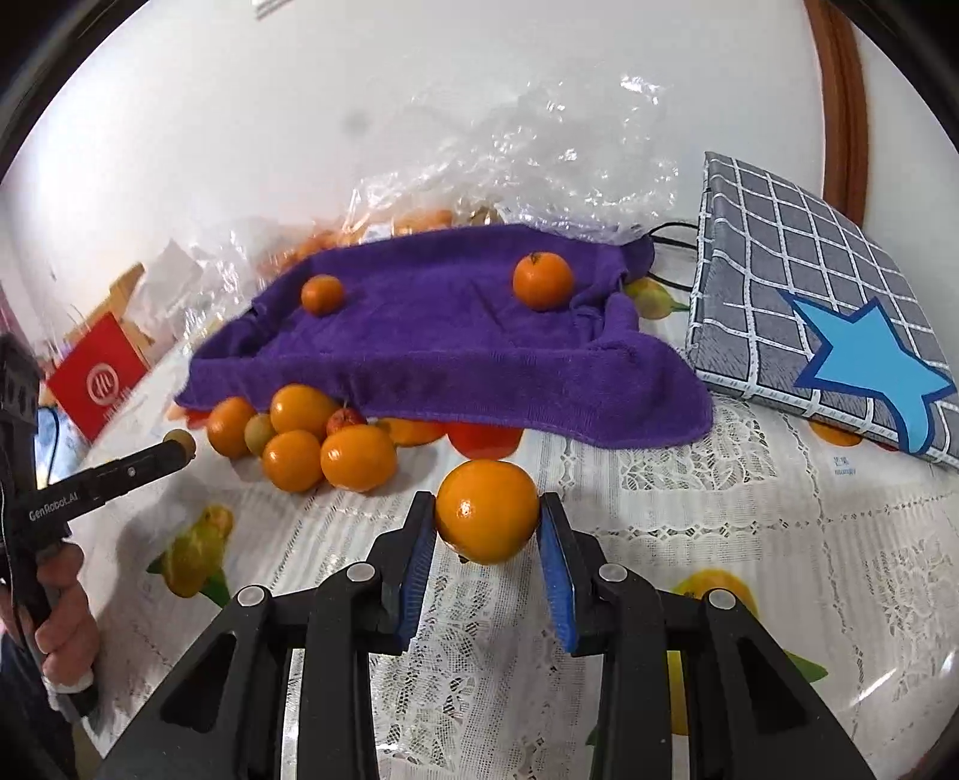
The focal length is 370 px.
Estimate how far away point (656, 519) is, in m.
0.133
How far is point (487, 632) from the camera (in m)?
0.114
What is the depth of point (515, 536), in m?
0.102
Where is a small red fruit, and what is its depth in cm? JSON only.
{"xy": [341, 418], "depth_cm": 18.2}
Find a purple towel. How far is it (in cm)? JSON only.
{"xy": [431, 334], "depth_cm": 25.0}
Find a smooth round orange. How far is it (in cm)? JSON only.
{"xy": [487, 502], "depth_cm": 10.2}
